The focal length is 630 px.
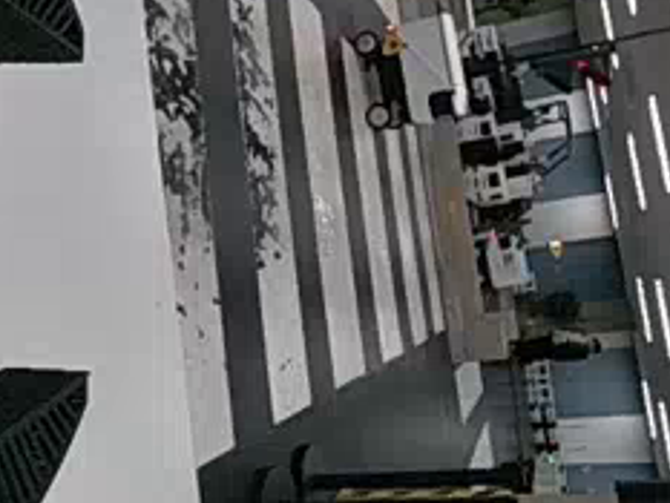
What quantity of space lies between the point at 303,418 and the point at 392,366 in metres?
1.612

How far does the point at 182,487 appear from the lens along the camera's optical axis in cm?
60.5

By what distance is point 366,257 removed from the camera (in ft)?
13.364

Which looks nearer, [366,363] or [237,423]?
[237,423]

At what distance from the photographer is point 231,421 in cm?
219.4

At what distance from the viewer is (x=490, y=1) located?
1487.4cm

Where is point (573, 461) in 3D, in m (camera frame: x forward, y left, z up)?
(13.966, -5.142, -4.530)

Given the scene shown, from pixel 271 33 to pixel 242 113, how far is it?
2.219 ft

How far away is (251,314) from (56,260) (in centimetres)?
197.2

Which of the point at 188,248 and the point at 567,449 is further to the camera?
the point at 567,449

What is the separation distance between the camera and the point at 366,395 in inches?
144.74

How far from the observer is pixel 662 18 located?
6.719 metres

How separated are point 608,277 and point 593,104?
3.837 metres

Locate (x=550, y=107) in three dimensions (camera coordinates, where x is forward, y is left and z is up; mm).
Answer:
(11472, -3949, 2653)

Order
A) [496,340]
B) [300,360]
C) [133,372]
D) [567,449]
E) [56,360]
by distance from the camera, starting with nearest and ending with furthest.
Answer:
[56,360] → [133,372] → [300,360] → [496,340] → [567,449]

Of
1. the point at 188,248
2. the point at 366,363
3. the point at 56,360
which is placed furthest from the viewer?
the point at 366,363

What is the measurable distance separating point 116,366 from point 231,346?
68.90 inches

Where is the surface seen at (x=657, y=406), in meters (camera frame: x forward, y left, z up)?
(12.170, -6.064, -2.921)

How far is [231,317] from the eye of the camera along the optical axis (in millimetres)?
2285

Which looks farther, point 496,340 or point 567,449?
point 567,449

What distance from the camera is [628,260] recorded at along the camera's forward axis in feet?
42.112

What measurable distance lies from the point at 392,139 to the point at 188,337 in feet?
12.170

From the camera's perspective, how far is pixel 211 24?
2435 millimetres
